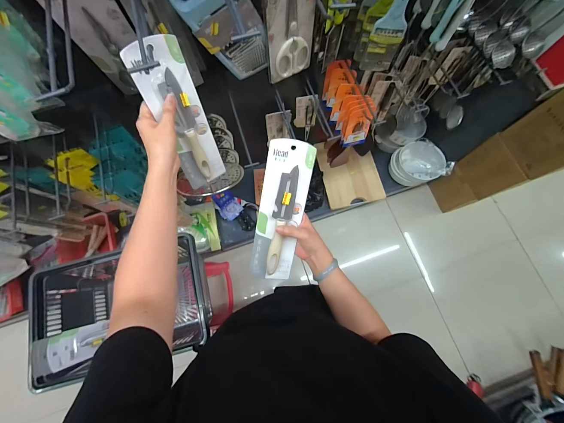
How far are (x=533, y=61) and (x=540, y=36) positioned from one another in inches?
6.69

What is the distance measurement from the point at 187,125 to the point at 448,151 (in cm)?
137.4

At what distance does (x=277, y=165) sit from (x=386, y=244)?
158.1 centimetres

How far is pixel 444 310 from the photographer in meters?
1.79

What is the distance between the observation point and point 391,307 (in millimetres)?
1846

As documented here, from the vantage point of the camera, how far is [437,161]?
1.38 m

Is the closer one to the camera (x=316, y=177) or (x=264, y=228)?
(x=264, y=228)

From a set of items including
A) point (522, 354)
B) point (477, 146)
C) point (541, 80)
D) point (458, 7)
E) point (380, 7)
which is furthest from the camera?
point (522, 354)

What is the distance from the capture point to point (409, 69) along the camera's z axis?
782mm

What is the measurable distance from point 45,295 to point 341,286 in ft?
2.92

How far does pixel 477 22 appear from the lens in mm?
720

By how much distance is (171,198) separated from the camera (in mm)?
425

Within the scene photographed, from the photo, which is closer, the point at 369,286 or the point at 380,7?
the point at 380,7

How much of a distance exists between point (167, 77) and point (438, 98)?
114.1cm

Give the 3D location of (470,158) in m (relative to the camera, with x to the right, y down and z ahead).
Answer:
(0.998, -0.280, 1.307)

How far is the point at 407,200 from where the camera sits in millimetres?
1660

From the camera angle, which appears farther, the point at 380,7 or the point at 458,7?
the point at 380,7

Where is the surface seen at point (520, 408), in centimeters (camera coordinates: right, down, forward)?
(109.7, 90.4, 113.5)

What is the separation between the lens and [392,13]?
50.9 centimetres

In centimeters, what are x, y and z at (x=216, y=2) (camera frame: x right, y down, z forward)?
(-12.5, -39.6, 46.8)

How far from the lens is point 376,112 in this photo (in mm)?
889

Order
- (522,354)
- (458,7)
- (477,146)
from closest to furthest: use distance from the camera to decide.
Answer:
(458,7) → (477,146) → (522,354)

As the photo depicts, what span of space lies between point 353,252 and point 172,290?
1.78m
